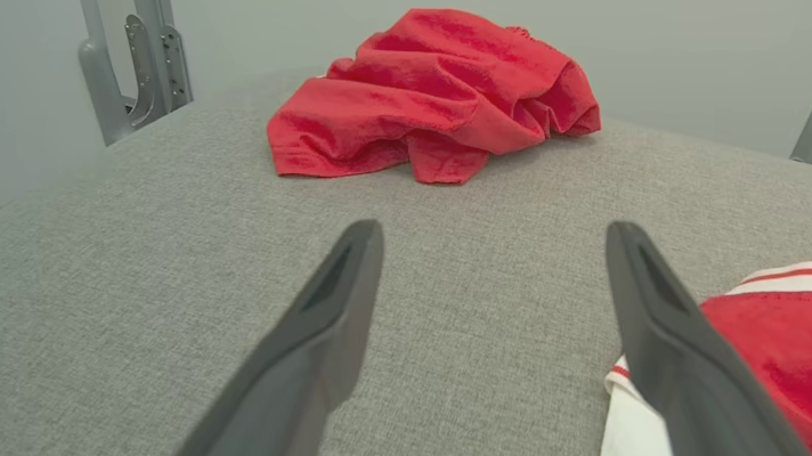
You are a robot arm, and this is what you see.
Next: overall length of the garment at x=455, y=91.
20.4 cm.
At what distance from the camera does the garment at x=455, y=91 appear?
32.6 cm.
